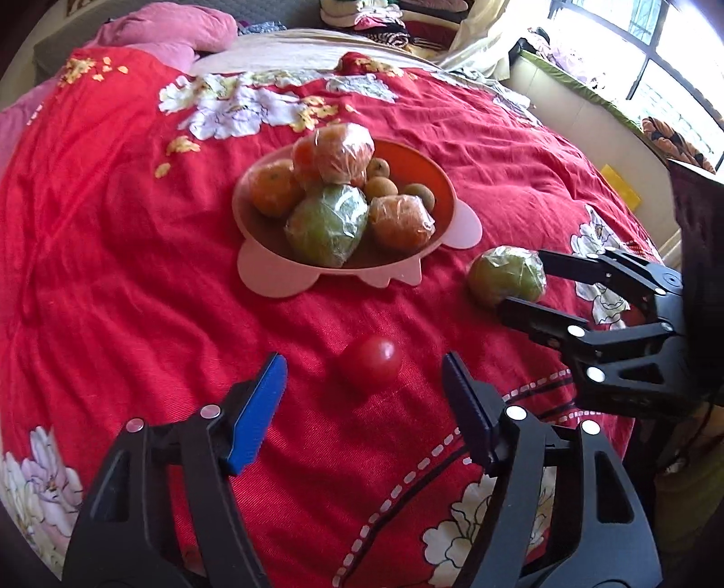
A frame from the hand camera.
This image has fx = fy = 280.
How long would a straight line from the small red tomato located at column 370, row 360 to the red flowered bedspread located at column 129, row 313 be? (Unit: inches)

~5.5 inches

What does the small red tomato located at column 370, row 360 measure across? (Unit: inches)

It measures about 1.1 inches.

